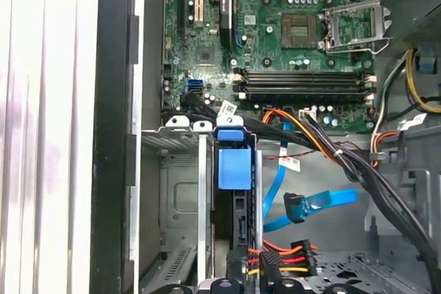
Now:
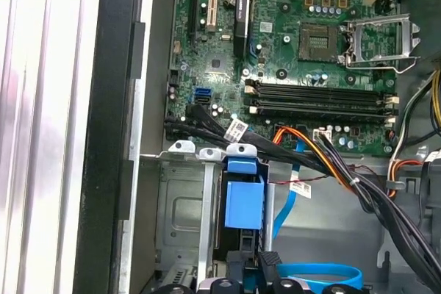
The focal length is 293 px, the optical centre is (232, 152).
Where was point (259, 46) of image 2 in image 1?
[244, 37]
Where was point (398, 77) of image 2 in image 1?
[375, 59]
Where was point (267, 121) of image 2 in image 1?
[256, 106]
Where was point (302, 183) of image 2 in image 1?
[291, 158]
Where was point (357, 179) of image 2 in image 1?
[340, 151]
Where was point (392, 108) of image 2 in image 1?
[371, 86]
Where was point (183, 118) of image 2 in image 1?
[178, 108]
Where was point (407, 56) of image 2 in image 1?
[381, 37]
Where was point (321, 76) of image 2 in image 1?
[303, 61]
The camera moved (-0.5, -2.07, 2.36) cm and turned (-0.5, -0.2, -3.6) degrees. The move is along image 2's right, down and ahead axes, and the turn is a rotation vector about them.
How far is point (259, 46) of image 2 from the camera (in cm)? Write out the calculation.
In image 1: (244, 37)
Lens distortion: small
Corrected for the turn = (244, 37) rotated by (0.5, 0.2, 3.6) degrees = (252, 35)
Disparity in y = 35 - 46 = -11 px
Pixels from centre = 35 - 152 = -117 px
Depth = (focal length * move down - pixels from centre * move ahead) / disparity = (293 * (-2.07) - (-117) * 2.36) / (-11) = (-606.51 - (-276.12)) / (-11) = -330.39 / (-11) = 30.0 cm
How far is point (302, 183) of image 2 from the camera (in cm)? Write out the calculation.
In image 1: (291, 158)
Lens distortion: small
Corrected for the turn = (291, 158) rotated by (0.5, 0.2, 3.6) degrees = (292, 159)
Disparity in y = 159 - 183 = -24 px
Pixels from centre = 159 - 152 = 7 px
Depth = (focal length * move down - pixels from centre * move ahead) / disparity = (293 * (-2.07) - 7 * 2.36) / (-24) = (-606.51 - 16.52) / (-24) = -623.03 / (-24) = 26.0 cm
